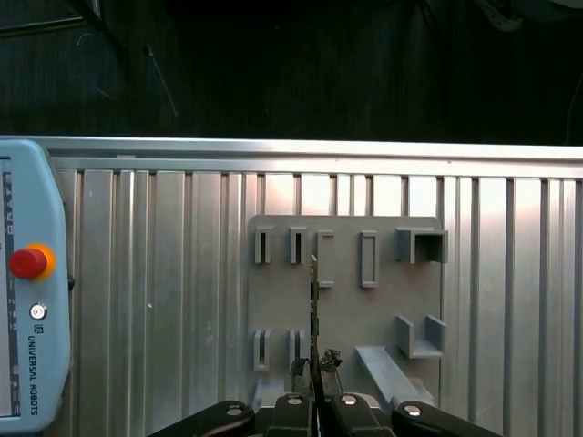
- I want to know how far the grey holder tray at (345, 320) is from the camera. Measure in metres.
- Looks like 0.389 metres.
- Distance from camera to point (521, 80): does it exceed 2 metres? Return a boolean.
- False
- What's the z-distance of point (121, 196) from the camera? Measure in metres.
- Somewhere near 0.390 metres.
- Would you say point (449, 124) or point (523, 282) is farther from the camera?
- point (449, 124)
- Depth of point (152, 421) from the viewer? Measure in metres.
- Close to 0.391 metres.
- Quick one: depth of point (451, 48)? Measure in metres.
- Around 1.199 metres.
- Estimate how far from the lens point (159, 344) is. Measure in metres.
- The camera is 0.391 metres from point (159, 344).
